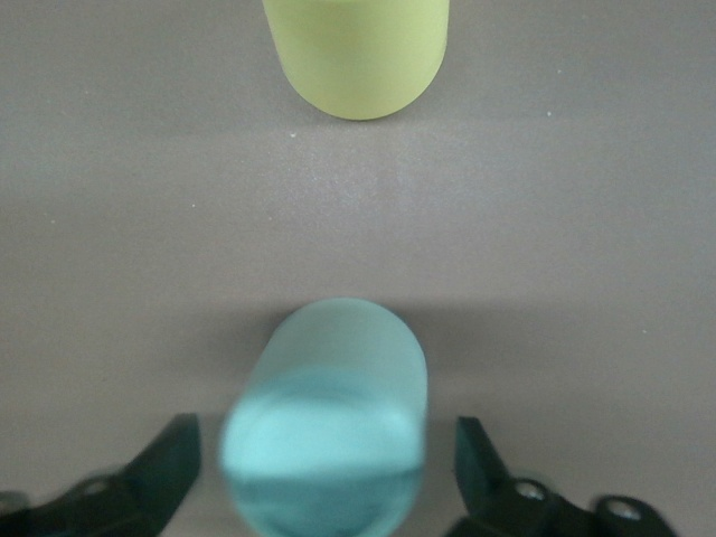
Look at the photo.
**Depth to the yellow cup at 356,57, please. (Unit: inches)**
5.7 inches

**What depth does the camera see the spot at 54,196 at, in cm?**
20.3 centimeters

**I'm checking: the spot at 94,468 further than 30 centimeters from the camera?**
Nope

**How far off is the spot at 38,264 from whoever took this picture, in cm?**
20.5 centimeters

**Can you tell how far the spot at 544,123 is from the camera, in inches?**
7.5 inches

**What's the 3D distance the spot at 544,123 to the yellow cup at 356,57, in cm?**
9.4 centimeters

